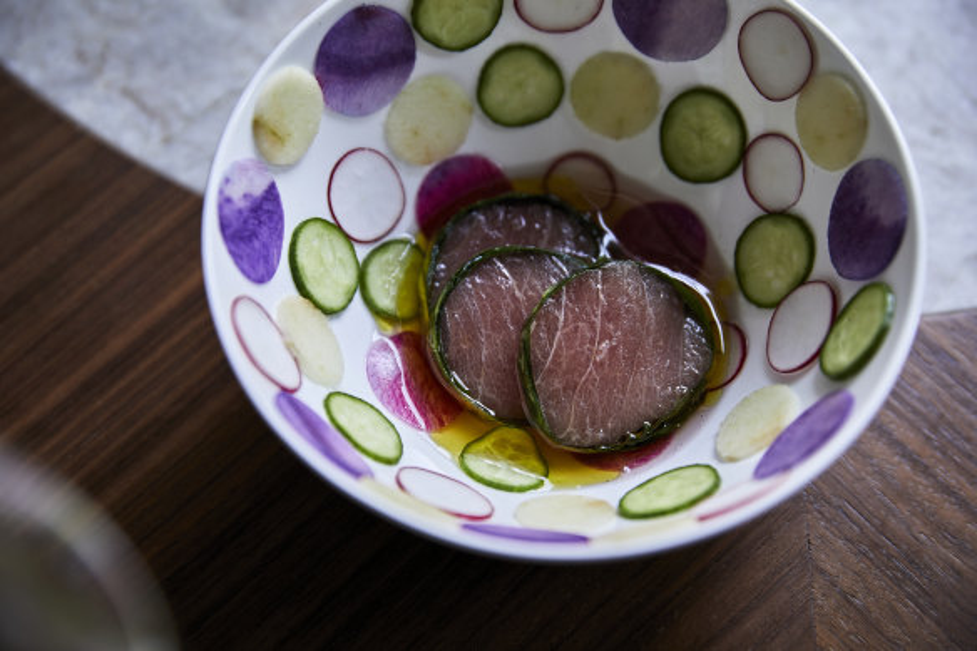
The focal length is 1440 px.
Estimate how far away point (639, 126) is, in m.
0.452
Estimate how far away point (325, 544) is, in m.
0.403
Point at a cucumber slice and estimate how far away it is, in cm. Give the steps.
Location: (859, 332)
Opposite edges: (828, 377), (887, 285)
Size in pixels = √((887 - 828)² + (377 - 285)²) = 109 px
Actual size ≈ 2.8 cm
Distance = focal length · actual size / size in pixels = 1440 · 2.8 / 109 = 37.0 cm
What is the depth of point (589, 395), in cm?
42.5
